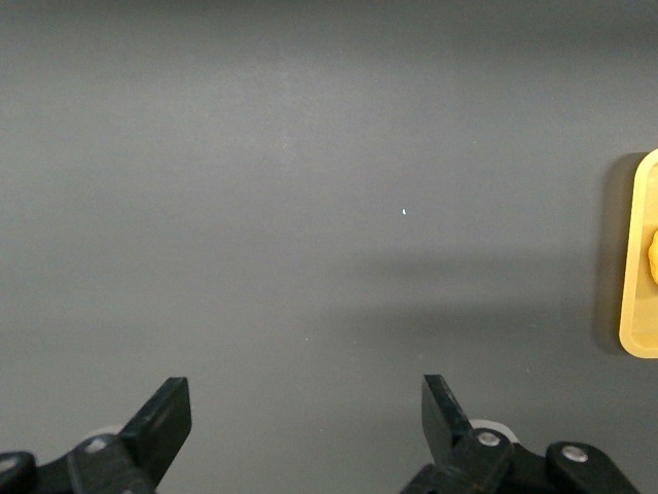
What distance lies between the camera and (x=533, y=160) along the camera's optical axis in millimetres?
493

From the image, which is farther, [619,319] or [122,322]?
[122,322]

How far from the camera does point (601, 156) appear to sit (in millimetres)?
487

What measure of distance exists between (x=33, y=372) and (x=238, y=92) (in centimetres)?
52.2

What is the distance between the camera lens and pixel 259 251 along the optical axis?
1.776 feet

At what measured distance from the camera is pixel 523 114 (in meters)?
0.484

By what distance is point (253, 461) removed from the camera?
1.986ft

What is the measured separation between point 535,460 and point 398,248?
0.428 metres

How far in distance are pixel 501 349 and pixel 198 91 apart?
527 mm

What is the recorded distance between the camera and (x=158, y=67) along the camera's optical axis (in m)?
0.504

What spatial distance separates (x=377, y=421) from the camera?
0.577 m

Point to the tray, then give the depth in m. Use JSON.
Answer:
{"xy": [643, 309], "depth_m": 0.514}

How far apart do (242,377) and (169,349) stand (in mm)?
114

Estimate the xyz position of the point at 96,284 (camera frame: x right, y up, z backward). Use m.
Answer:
(-0.339, -0.047, -0.568)

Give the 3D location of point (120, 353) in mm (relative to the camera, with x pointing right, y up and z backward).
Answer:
(-313, -151, -586)

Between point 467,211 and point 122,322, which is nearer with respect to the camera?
point 467,211

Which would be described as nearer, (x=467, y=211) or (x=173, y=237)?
(x=467, y=211)

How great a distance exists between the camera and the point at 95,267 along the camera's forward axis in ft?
1.846
